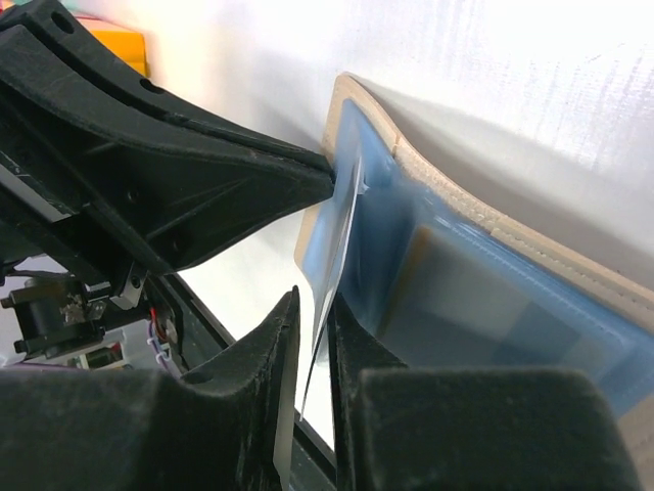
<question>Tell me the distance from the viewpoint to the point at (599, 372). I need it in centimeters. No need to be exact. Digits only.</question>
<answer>11</answer>
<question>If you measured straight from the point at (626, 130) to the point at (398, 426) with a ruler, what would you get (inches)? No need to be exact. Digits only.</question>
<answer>4</answer>
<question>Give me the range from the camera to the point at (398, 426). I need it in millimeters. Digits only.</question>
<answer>31</answer>
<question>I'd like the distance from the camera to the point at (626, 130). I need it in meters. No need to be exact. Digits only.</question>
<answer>0.10</answer>
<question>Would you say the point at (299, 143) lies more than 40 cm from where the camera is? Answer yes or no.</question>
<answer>No.</answer>
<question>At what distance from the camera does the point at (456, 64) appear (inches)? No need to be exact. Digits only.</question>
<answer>5</answer>
